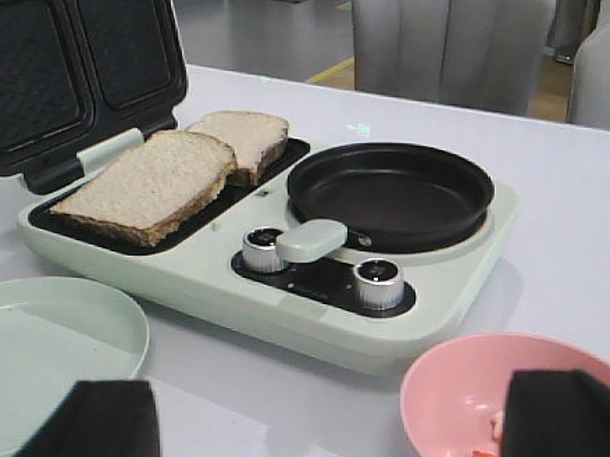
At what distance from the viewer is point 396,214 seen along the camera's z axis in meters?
0.54

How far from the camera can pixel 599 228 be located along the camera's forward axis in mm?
634

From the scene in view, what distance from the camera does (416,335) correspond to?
1.331ft

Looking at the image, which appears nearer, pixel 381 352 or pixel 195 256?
pixel 381 352

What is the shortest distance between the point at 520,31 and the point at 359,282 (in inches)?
54.23

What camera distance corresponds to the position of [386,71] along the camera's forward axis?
177.0 centimetres

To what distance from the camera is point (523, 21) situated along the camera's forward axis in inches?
63.24

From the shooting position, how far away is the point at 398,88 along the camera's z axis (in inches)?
71.32

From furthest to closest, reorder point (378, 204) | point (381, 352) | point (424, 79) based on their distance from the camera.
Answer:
point (424, 79) → point (378, 204) → point (381, 352)

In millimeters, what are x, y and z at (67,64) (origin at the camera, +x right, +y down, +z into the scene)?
(-204, -141, 596)

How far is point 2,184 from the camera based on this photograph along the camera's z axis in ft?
2.40

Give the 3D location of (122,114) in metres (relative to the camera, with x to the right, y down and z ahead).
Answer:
(-0.171, -0.107, 0.648)

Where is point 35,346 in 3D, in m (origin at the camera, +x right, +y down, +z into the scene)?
(-0.190, 0.084, 0.488)

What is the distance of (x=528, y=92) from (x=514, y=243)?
3.811 ft

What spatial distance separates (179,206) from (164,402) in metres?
0.15

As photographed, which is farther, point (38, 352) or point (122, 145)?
point (122, 145)

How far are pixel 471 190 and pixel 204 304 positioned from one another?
23.8cm

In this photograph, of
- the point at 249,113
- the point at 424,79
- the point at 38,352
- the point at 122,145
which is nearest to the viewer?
the point at 38,352

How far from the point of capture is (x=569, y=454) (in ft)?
0.27

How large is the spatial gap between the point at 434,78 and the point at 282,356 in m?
1.46

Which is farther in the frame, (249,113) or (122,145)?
(249,113)

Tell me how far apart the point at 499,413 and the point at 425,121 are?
543mm

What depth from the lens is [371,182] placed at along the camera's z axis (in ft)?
1.95
